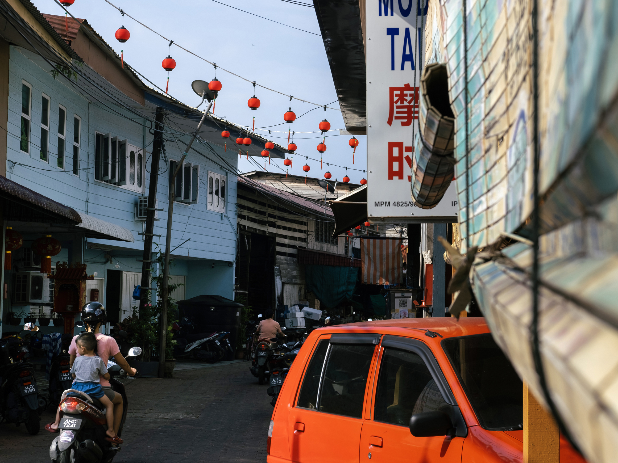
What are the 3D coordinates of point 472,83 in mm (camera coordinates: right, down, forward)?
(494, -447, 1974)

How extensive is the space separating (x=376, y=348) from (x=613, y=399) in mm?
3751

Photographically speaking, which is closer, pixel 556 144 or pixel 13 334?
pixel 556 144

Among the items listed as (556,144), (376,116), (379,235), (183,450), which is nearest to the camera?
(556,144)

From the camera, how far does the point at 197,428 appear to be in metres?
9.59

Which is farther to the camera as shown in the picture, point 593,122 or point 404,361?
point 404,361

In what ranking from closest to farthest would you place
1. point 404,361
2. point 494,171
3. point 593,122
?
point 593,122 → point 494,171 → point 404,361

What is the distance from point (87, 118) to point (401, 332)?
15225 millimetres

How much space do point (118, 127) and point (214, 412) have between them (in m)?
10.8

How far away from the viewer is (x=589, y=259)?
0.77 metres

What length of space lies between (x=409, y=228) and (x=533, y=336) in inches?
540

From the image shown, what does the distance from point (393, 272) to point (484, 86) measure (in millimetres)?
18266

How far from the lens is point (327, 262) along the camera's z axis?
31.8m

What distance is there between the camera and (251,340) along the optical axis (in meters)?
18.7

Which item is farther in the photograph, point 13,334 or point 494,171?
point 13,334

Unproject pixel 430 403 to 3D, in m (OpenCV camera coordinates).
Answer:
(0.71, 1.01, 3.83)

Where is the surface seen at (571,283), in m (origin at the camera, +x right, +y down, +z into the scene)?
(0.31, 0.06, 0.76)

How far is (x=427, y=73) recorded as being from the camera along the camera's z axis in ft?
8.49

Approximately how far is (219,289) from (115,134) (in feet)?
28.4

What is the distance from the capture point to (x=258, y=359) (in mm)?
14318

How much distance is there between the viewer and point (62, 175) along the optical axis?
15983mm

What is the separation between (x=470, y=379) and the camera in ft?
12.4

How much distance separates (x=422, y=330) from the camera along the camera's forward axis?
13.5 feet
